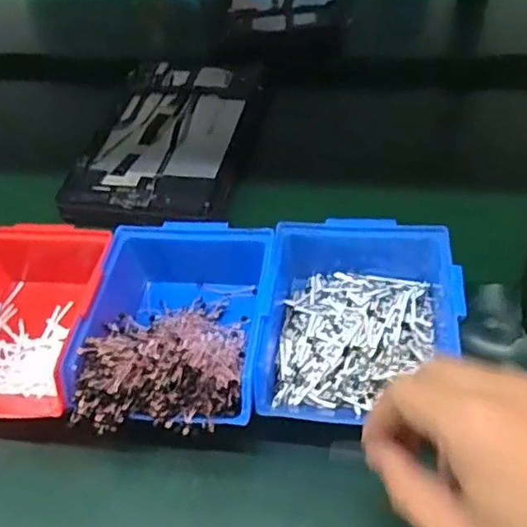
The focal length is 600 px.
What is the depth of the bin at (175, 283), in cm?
42.4
